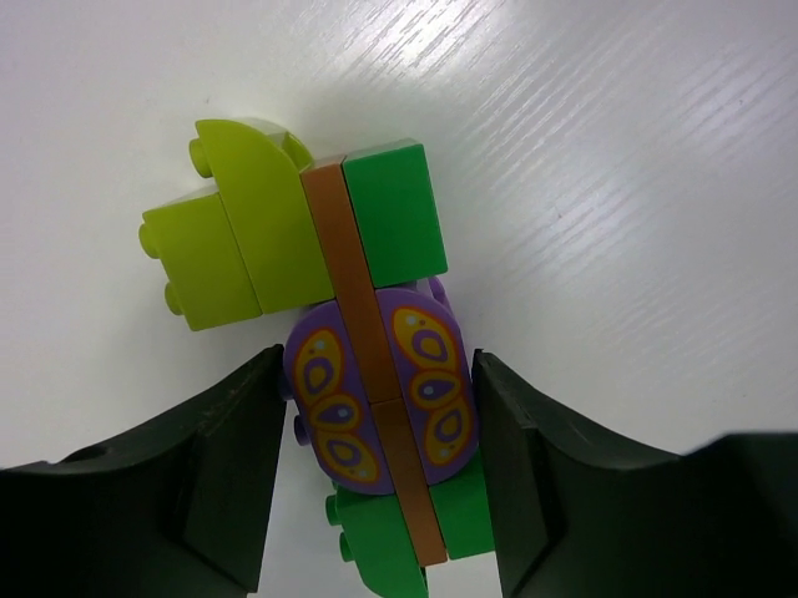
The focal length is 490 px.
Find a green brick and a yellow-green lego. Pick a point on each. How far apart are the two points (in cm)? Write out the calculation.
Green brick: pixel (389, 183), depth ≈ 11.4 cm
Yellow-green lego: pixel (256, 171), depth ≈ 11.1 cm
Offset across the image ≈ 3.0 cm
Depth offset = 11.4 − 11.1 = 0.3 cm
Distance = √(offset across the image² + depth offset²) = √(3.0² + 0.3²) = 3.0 cm
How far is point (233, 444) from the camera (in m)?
0.095
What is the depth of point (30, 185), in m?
0.141
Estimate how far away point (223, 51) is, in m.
0.130
